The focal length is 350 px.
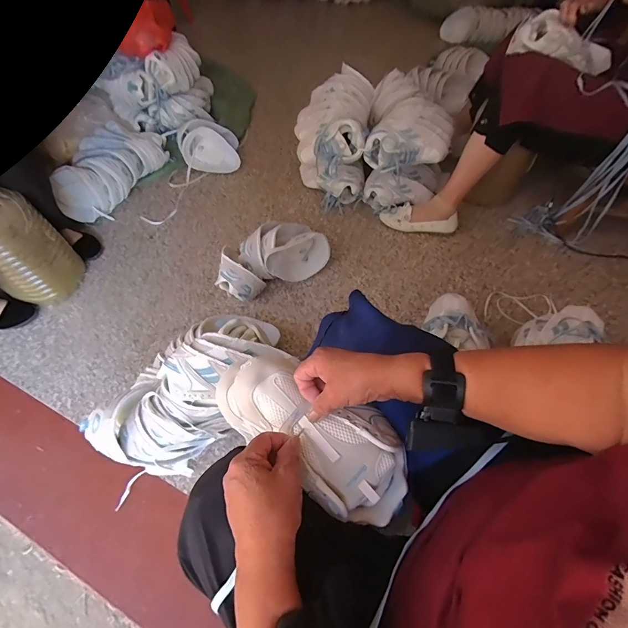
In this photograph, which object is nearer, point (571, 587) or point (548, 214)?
point (571, 587)

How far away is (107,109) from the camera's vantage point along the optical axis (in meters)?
1.288

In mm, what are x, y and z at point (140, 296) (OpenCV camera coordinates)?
(-508, -51, 1023)

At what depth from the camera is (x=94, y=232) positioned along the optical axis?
1.150m

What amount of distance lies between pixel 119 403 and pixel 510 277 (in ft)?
3.412

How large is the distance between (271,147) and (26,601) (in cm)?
146.3

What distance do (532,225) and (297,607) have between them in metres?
1.188

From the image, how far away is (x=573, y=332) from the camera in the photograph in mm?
646

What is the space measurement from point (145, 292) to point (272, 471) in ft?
2.884

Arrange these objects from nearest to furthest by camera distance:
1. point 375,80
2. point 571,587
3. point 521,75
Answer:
1. point 571,587
2. point 521,75
3. point 375,80

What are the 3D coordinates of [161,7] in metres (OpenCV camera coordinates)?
(-0.492, -0.988, 1.126)

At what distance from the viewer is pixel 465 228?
3.751 ft

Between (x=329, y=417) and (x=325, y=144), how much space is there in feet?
2.892

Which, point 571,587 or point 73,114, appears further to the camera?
point 73,114

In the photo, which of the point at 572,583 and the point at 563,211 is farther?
the point at 563,211

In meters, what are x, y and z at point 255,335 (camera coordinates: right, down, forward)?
(-0.128, 0.046, 0.759)

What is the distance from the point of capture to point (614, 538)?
202 mm

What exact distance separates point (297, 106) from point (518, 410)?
1594 mm

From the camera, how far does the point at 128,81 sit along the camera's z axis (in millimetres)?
1198

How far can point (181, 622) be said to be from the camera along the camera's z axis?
0.660 m

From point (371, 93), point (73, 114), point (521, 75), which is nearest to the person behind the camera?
point (521, 75)

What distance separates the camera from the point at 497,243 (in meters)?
1.079

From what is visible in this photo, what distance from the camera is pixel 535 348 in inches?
11.97
